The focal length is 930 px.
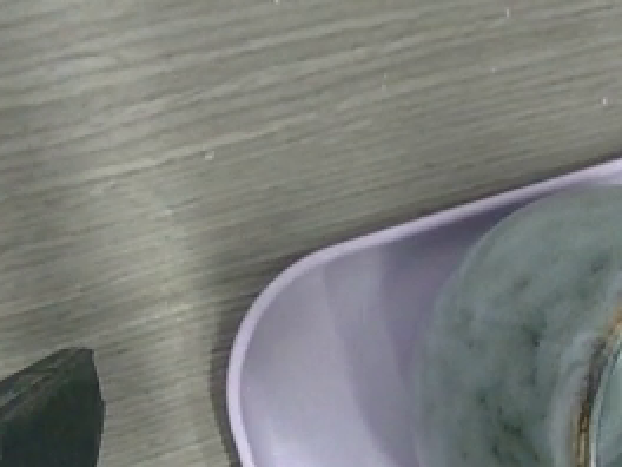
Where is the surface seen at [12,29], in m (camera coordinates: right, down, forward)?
(-0.067, -0.046, 0.216)

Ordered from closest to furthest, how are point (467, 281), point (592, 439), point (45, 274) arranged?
point (592, 439), point (467, 281), point (45, 274)

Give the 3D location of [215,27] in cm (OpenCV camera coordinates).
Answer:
(-2.3, -5.0, 22.8)

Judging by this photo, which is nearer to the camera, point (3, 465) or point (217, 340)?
point (3, 465)

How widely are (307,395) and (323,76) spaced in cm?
8.0

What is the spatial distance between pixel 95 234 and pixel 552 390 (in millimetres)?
114

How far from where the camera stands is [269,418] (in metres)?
0.227

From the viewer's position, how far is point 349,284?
0.232 meters

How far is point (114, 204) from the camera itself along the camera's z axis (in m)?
0.222

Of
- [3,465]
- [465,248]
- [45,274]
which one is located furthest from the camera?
[465,248]

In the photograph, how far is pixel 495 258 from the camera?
192 mm

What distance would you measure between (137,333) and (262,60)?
73 mm

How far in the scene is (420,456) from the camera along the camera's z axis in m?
0.205

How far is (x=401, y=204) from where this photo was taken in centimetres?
24.0

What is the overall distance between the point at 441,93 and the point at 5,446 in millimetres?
161

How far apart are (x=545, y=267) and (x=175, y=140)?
9.6 cm

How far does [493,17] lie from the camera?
0.248 meters

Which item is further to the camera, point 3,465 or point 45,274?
point 45,274

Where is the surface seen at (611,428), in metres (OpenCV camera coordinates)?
(0.079, 0.051, 0.237)

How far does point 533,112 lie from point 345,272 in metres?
0.071

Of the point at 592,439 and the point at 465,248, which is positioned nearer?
the point at 592,439

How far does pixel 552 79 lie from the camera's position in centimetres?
25.2

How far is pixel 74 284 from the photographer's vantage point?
0.219 m
